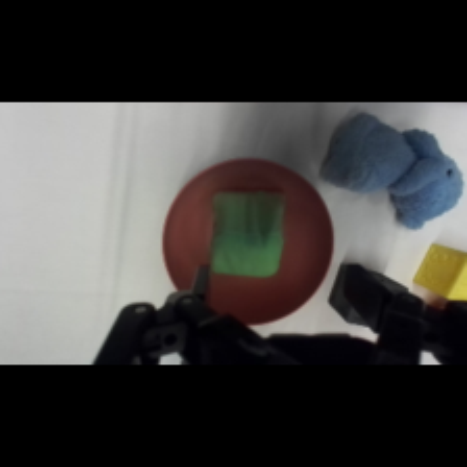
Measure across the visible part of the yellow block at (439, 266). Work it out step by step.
True size ≈ 6.4 cm
Opposite edges: (439, 244), (439, 297)
Size in the image = 297 - 244 = 53 px
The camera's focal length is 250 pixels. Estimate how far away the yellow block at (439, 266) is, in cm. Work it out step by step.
Depth = focal length × true size / size in the image = 250 × 6.4 / 53 = 30.2 cm
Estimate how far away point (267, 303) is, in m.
0.287
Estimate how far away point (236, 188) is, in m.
0.286
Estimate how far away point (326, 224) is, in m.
0.262
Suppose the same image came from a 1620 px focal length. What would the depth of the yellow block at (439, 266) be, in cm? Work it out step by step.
Depth = focal length × true size / size in the image = 1620 × 6.4 / 53 = 195.6 cm
